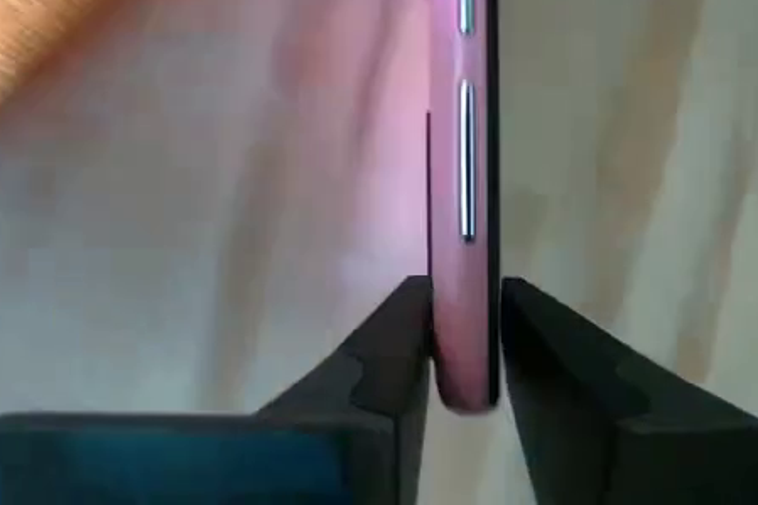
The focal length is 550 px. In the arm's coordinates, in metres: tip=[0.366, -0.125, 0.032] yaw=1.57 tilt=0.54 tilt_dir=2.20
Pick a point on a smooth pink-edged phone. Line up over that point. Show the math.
Smooth pink-edged phone: at (465, 260)
Where the gripper would land: (382, 270)
Offset right in the picture ≈ -0.012 m, ignoring height (the point only appears right of the landing spot because of the viewpoint)
Offset up in the picture ≈ 0.011 m
Picture right, in the arm's axes = (cos(yaw), sin(yaw)) = (cos(1.57), sin(1.57)) = (0.001, 1.000)
Picture up, in the arm's axes = (-sin(yaw), cos(yaw)) = (-1.000, 0.001)
Move = offset right · picture right + offset up · picture up = -0.012 · (0.001, 1.000) + 0.011 · (-1.000, 0.001) = (-0.011, -0.012) m
New position = tip + move = (0.366, -0.125) + (-0.011, -0.012) = (0.355, -0.137) m
Distance to move = √((-0.011)² + (-0.012)²) = 0.016 m
Lined up before the move (within 0.02 m)? 0.016 < 0.02, so yes
